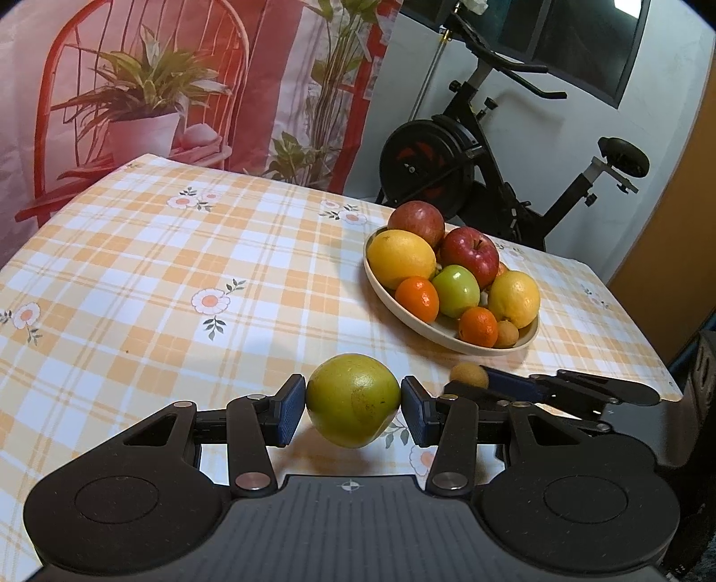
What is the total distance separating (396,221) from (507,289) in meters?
0.127

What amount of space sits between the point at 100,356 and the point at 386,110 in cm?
158.0

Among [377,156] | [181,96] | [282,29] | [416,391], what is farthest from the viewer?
[377,156]

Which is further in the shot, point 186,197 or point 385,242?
point 186,197

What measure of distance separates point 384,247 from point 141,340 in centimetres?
20.6

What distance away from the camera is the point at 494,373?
0.218 meters

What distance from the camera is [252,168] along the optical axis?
0.720 m

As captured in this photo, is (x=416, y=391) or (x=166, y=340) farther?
(x=166, y=340)

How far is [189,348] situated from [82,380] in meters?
0.082

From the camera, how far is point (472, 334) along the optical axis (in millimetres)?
258

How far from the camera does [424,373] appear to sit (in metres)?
0.250

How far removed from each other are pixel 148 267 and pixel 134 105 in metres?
0.358

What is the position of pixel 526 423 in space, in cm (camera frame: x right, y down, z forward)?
(5.0, 3.4, 8.1)

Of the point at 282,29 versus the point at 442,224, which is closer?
the point at 442,224

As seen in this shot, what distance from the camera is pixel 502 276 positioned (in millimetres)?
302

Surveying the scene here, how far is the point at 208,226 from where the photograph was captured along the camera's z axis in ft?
1.057

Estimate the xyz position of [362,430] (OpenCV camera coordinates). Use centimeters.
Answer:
(0.5, 5.4, 13.5)

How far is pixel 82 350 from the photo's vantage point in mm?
175

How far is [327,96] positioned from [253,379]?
0.809m

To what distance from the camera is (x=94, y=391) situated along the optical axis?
0.159 meters

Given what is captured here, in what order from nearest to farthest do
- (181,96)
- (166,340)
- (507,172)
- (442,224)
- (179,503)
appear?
(179,503) → (166,340) → (442,224) → (181,96) → (507,172)

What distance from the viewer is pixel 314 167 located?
0.885 metres

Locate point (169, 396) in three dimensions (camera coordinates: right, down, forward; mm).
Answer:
(-112, 57, 179)
